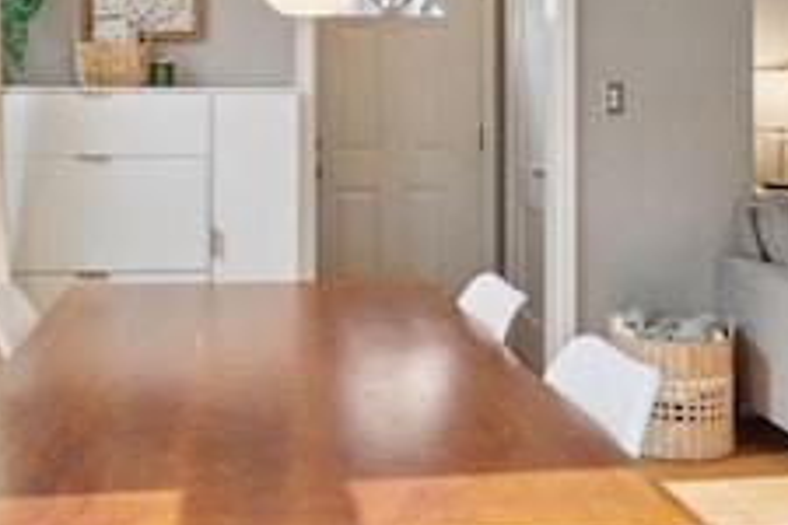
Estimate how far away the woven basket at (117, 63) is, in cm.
364.5
